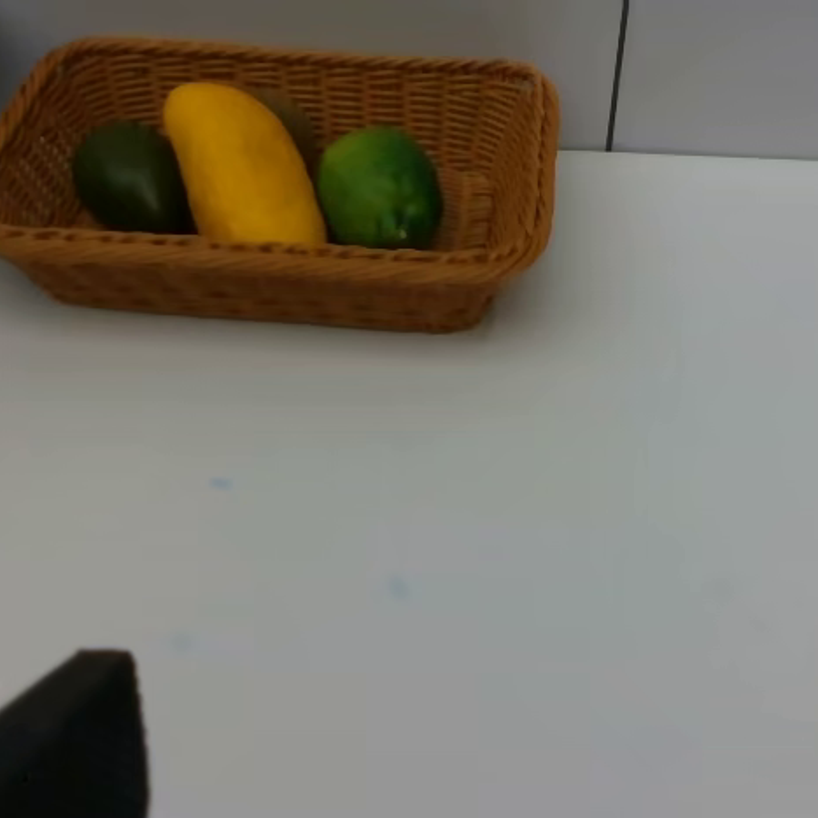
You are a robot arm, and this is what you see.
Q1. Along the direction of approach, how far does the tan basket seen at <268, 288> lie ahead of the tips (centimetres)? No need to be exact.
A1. Approx. 40 centimetres.

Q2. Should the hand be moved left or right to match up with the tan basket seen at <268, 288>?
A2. Hmm, left.

